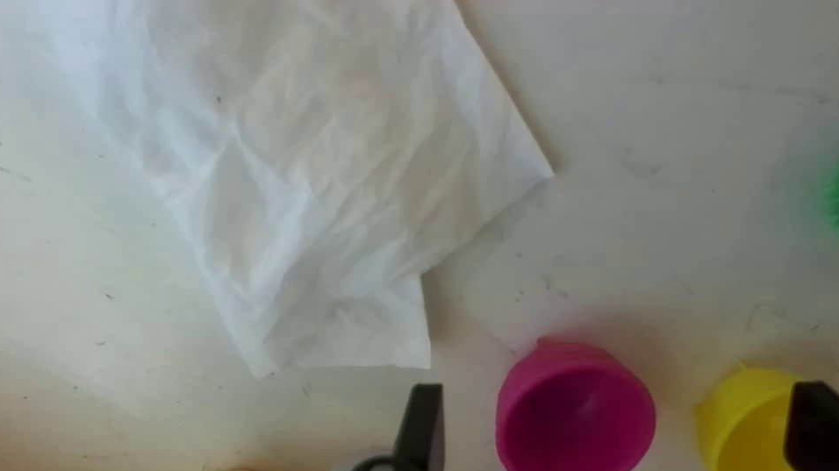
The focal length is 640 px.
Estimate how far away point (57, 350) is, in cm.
22.5
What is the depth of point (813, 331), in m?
0.268
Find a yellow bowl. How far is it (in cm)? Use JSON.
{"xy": [742, 410], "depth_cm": 24.4}
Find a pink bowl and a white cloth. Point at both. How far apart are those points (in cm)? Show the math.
Pink bowl: pixel (574, 432), depth ≈ 25.8 cm
White cloth: pixel (312, 117), depth ≈ 18.6 cm
Gap in the image plane ≈ 13.4 cm
Depth gap = 25.8 − 18.6 = 7.2 cm
Straight-line distance = √(gap in the image plane² + depth gap²) = √(13.4² + 7.2²) = 15.2 cm
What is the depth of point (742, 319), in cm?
26.0
